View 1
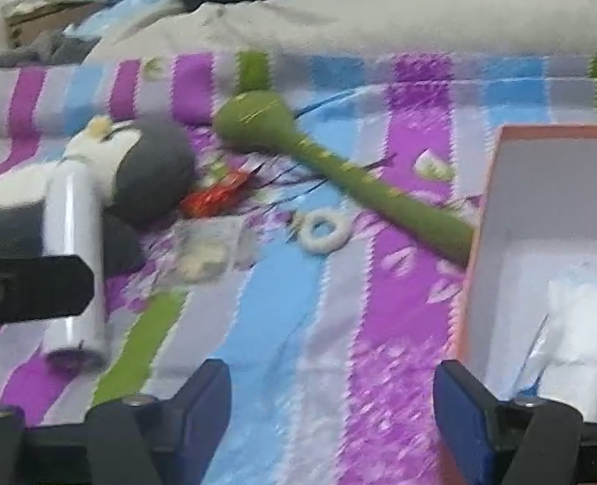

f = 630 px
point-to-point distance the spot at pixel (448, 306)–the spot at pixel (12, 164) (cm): 74
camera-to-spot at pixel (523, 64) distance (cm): 73
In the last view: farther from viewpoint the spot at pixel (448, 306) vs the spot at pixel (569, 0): spot at pixel (569, 0)
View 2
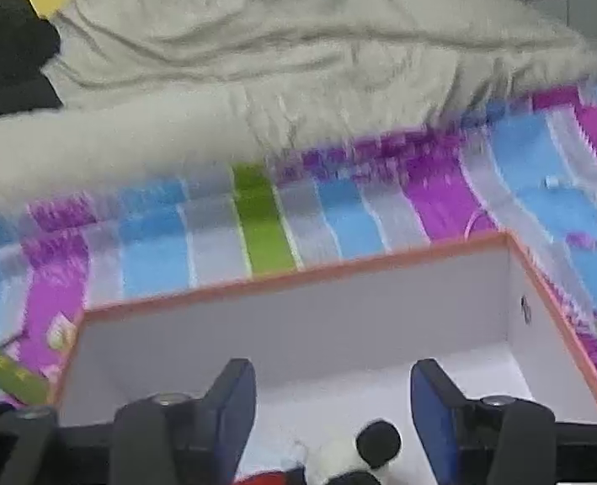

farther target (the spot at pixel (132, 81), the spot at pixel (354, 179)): spot at pixel (132, 81)
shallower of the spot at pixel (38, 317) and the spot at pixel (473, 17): spot at pixel (38, 317)
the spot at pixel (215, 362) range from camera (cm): 49
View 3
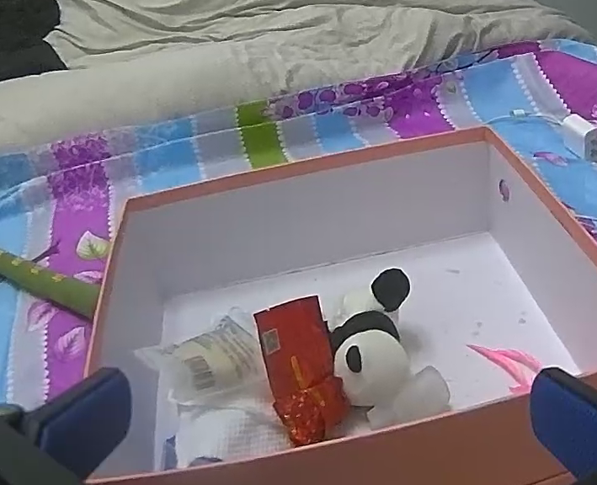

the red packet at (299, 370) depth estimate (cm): 41
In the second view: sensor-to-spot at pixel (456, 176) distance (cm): 71
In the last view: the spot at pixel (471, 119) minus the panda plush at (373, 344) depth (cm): 36
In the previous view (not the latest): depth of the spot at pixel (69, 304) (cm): 64
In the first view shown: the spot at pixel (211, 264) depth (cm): 59
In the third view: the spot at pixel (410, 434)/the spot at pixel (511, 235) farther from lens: spot at pixel (511, 235)
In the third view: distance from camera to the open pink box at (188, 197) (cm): 54
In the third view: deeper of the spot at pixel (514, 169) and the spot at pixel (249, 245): spot at pixel (249, 245)
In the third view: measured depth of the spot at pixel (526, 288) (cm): 52
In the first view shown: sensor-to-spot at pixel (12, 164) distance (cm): 92
